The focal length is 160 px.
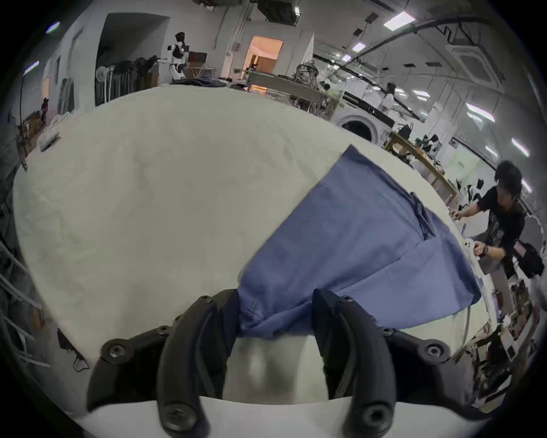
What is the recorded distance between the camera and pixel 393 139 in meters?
1.24

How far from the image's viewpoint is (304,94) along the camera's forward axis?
1212 mm

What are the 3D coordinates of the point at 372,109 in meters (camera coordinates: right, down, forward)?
(0.892, -0.990, 1.063)

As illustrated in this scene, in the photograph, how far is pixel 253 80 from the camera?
46.76 inches

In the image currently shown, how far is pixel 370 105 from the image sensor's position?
104.8cm

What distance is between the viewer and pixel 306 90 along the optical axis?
1.15m

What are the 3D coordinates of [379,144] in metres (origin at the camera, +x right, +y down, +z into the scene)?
(1.046, -0.747, 1.278)

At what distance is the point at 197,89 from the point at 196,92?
0.08m

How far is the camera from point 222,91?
0.59 m

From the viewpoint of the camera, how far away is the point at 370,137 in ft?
4.16

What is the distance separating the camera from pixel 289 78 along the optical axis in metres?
1.14

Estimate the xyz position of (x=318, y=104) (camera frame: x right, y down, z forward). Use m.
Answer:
(0.445, -1.133, 1.302)

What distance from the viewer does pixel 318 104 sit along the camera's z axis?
1.31 metres
